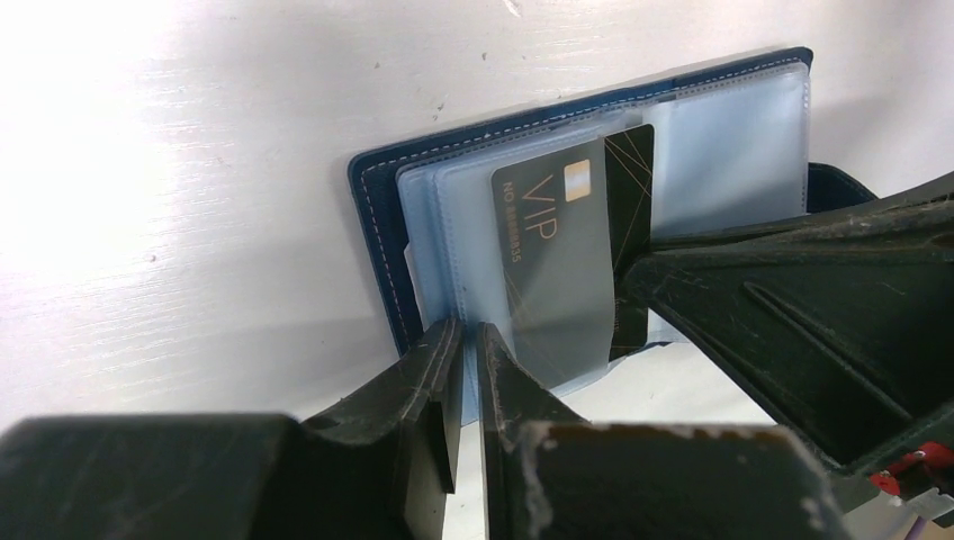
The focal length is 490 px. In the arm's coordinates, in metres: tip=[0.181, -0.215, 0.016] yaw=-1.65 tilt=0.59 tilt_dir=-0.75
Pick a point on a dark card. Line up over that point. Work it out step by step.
Dark card: pixel (630, 143)
Where the gripper would land: (457, 315)
Gap right in the picture ≈ 0.052 m
Gap up in the picture ≈ 0.053 m
Picture right, in the arm's axes = (cos(yaw), sin(yaw)) = (cos(-1.65), sin(-1.65)) = (-0.079, -0.997)
Picture up, in the arm's axes = (-sin(yaw), cos(yaw)) = (0.997, -0.079)
Move = gap right × picture right + gap up × picture up = 0.052 × (-0.079, -0.997) + 0.053 × (0.997, -0.079) = (0.049, -0.056) m
Target = tip + move = (0.181, -0.215) + (0.049, -0.056) = (0.230, -0.271) m
Distance to move = √(0.049² + (-0.056)²) = 0.074 m
Lined up before moving (within 0.02 m)? 0.074 ≥ 0.02, so no
